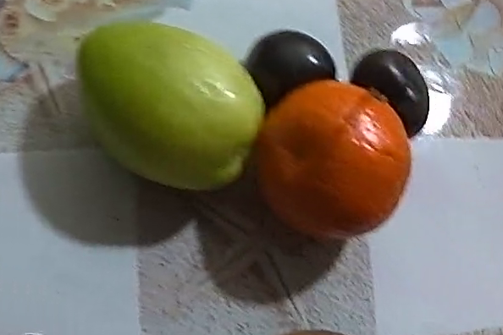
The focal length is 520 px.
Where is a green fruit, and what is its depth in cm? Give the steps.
Location: (169, 101)
Opposite edges: (139, 174), (188, 32)
Span in the image = √((188 - 139)² + (174 - 32)²) = 150 px
Actual span ≈ 3.7 cm
Distance from the camera = focal length × actual span / span in the image = 520 × 3.7 / 150 = 12.8 cm
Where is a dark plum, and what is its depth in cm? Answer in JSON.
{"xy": [390, 74], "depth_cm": 13.4}
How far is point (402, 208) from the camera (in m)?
0.148
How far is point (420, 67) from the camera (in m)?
0.158
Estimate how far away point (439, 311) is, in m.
0.142
